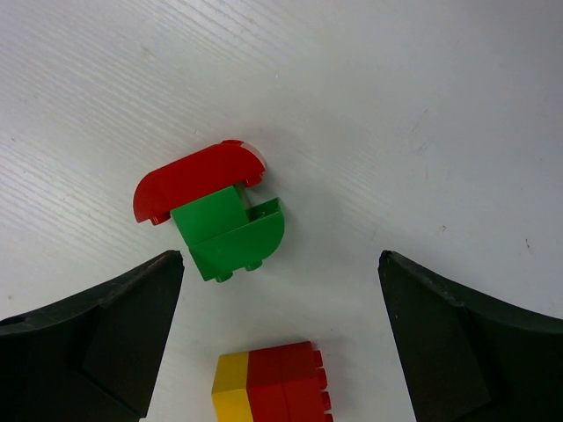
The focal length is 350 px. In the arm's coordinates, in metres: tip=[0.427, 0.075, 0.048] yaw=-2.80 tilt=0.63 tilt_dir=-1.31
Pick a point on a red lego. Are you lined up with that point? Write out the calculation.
Red lego: at (223, 164)
Spot straight below the gripper: (277, 248)
Gap right in the image ≈ -0.022 m
Gap up in the image ≈ 0.039 m
Image right, in the arm's axes = (cos(yaw), sin(yaw)) = (cos(-2.80), sin(-2.80)) = (-0.942, -0.335)
Image up, in the arm's axes = (-sin(yaw), cos(yaw)) = (0.335, -0.942)
Move = gap right × image right + gap up × image up = -0.022 × (-0.942, -0.335) + 0.039 × (0.335, -0.942) = (0.034, -0.029) m
Target = tip + move = (0.427, 0.075) + (0.034, -0.029) = (0.461, 0.046) m
Length of the move = √(0.034² + (-0.029)²) = 0.045 m
Lined up (within 0.02 m)? 0.045 ≥ 0.02, so no
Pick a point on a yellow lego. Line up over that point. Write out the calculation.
Yellow lego: at (230, 395)
Spot straight below the gripper: (277, 248)
Gap right in the image ≈ -0.025 m
Gap up in the image ≈ -0.082 m
Image right, in the arm's axes = (cos(yaw), sin(yaw)) = (cos(-2.80), sin(-2.80)) = (-0.942, -0.335)
Image up, in the arm's axes = (-sin(yaw), cos(yaw)) = (0.335, -0.942)
Move = gap right × image right + gap up × image up = -0.025 × (-0.942, -0.335) + (-0.082) × (0.335, -0.942) = (-0.004, 0.086) m
Target = tip + move = (0.427, 0.075) + (-0.004, 0.086) = (0.423, 0.161) m
Length of the move = √((-0.004)² + 0.086²) = 0.086 m
Lined up already (within 0.02 m)? 0.086 ≥ 0.02, so no
